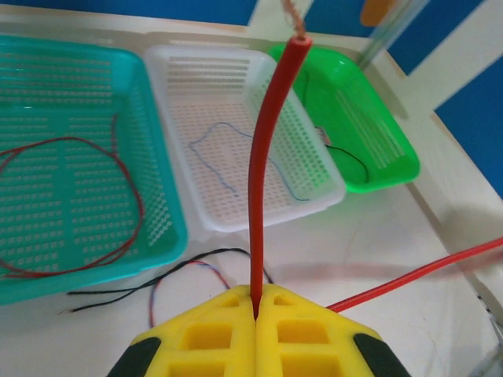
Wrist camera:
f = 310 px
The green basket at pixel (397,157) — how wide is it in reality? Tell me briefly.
The green basket at pixel (397,157) measures 15.2cm across.
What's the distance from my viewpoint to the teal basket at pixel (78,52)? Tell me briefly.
From the lens, the teal basket at pixel (78,52) is about 45.4cm away.
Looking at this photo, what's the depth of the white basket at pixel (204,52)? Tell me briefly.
In camera coordinates, the white basket at pixel (204,52) has a depth of 55.8cm.
